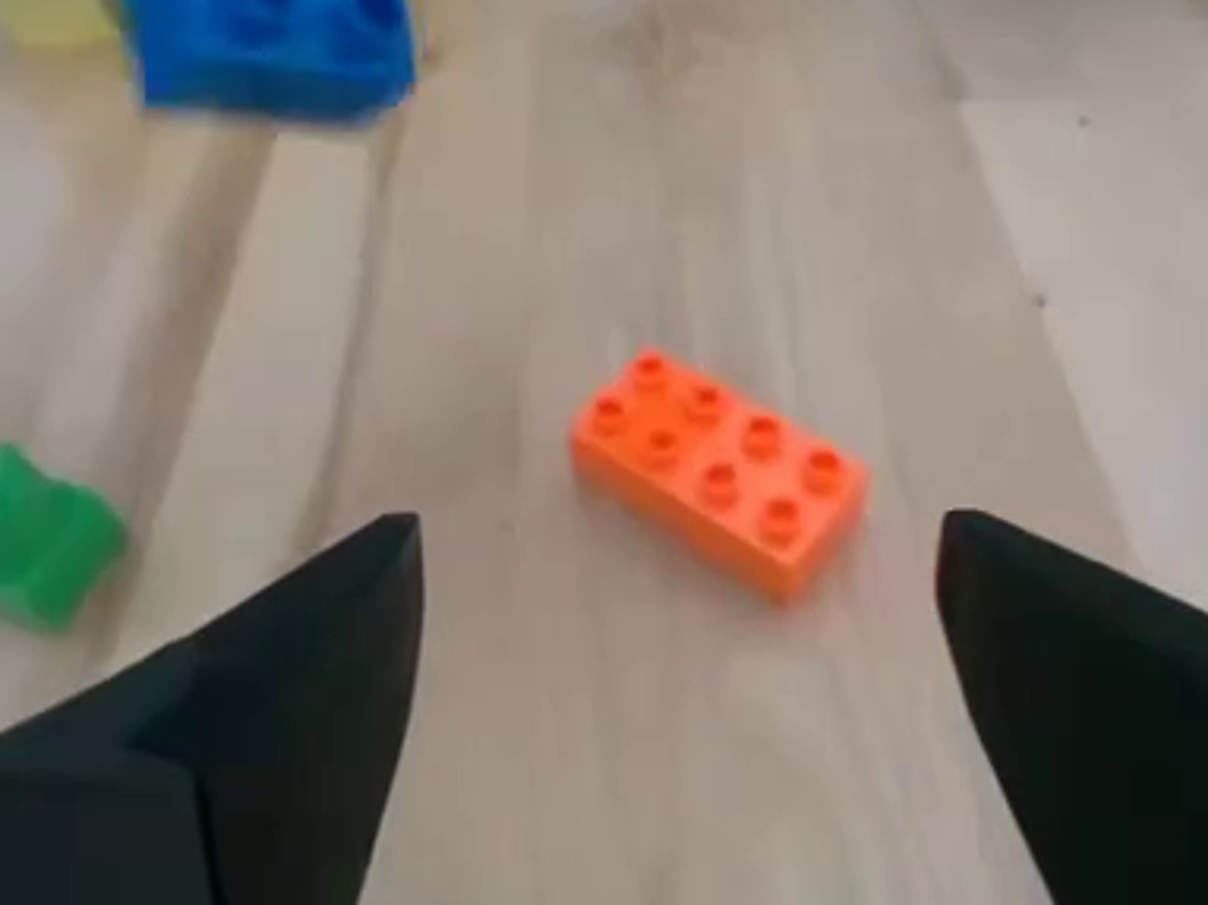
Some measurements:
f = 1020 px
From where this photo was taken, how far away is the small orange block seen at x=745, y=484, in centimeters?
~22 centimeters

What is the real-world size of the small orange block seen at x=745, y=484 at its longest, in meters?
~0.06 meters

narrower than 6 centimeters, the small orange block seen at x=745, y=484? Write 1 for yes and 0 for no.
1

